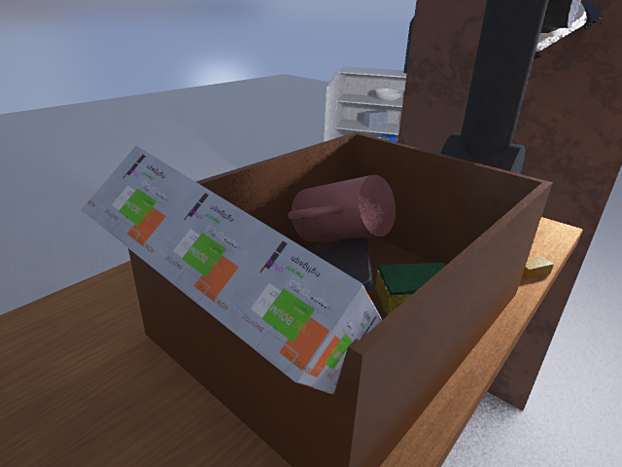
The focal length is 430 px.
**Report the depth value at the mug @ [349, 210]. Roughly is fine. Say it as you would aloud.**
five hundred millimetres

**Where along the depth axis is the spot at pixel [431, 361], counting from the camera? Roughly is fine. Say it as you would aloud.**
three hundred eighty-four millimetres

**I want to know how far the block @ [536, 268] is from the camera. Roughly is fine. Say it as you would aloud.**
six hundred thirty-seven millimetres

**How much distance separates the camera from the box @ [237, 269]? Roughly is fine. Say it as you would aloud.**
two hundred fifty-seven millimetres

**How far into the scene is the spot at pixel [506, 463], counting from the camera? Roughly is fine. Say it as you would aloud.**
one thousand one hundred nine millimetres

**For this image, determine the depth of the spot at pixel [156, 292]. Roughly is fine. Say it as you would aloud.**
four hundred forty-four millimetres

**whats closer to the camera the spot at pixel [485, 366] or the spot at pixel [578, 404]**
the spot at pixel [485, 366]

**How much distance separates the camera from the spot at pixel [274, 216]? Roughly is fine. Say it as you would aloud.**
six hundred two millimetres

